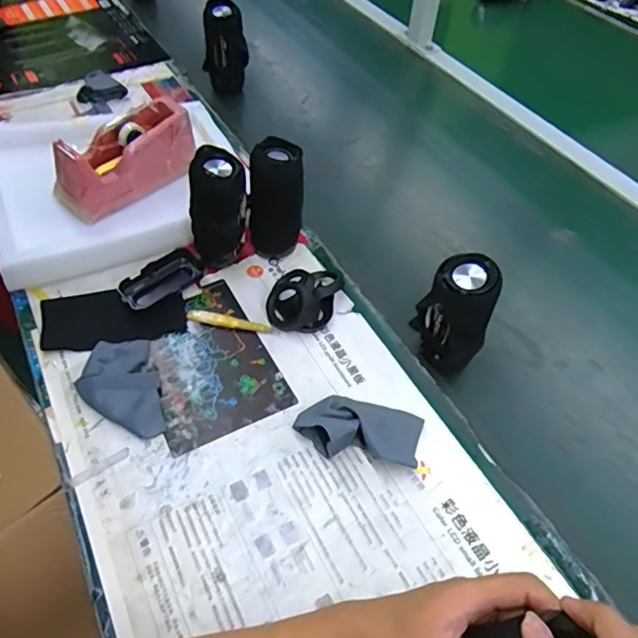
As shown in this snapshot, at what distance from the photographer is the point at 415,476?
0.524m

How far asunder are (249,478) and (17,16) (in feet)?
4.342

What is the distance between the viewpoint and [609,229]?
799 mm

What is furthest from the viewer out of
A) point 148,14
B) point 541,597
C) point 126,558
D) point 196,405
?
point 148,14

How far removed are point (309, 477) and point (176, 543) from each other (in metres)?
0.141

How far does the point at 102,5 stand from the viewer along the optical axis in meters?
1.264

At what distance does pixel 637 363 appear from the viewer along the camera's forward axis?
654mm

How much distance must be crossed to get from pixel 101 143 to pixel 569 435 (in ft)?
2.267

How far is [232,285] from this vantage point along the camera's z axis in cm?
68.2

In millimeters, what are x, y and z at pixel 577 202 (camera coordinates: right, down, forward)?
(398, -179, 818)

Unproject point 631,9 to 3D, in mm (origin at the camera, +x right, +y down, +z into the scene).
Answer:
(795, -787, 1377)

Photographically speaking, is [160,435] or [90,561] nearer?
[90,561]

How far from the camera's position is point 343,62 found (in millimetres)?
1214

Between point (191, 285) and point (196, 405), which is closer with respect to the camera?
point (196, 405)

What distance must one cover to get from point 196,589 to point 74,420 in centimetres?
22.4

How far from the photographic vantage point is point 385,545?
478 mm

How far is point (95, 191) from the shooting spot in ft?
2.297

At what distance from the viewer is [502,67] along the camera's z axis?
4.790 ft

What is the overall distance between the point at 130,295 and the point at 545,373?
51.4 cm

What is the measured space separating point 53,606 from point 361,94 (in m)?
1.110

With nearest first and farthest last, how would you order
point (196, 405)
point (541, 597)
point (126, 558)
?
point (541, 597) → point (126, 558) → point (196, 405)

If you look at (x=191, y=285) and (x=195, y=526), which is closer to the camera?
(x=195, y=526)

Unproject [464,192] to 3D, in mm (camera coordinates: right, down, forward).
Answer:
(229, -198, 831)
